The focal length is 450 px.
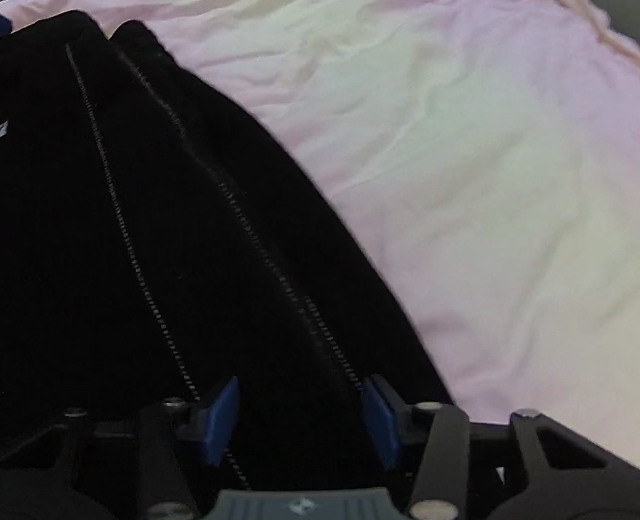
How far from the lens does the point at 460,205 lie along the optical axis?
0.27m

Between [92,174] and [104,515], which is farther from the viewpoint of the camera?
[92,174]

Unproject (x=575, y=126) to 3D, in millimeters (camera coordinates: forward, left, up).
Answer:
(343, -229, 122)

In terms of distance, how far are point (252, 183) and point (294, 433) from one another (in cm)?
11.0

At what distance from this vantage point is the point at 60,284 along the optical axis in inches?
6.69

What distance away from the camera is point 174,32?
382 millimetres

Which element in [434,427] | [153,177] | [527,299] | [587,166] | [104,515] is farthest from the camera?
[587,166]

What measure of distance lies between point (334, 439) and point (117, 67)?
25.0 cm

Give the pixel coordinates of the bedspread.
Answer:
(518, 143)

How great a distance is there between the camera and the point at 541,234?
0.873ft

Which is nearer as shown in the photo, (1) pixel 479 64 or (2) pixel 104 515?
(2) pixel 104 515

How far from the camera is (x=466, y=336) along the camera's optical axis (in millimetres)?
225

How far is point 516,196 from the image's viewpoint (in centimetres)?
28.3

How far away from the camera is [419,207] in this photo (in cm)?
27.2

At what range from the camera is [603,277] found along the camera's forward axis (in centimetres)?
25.0

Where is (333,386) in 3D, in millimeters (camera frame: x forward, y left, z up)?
(152, -5, -44)

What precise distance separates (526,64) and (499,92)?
0.09 m

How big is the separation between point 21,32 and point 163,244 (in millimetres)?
256
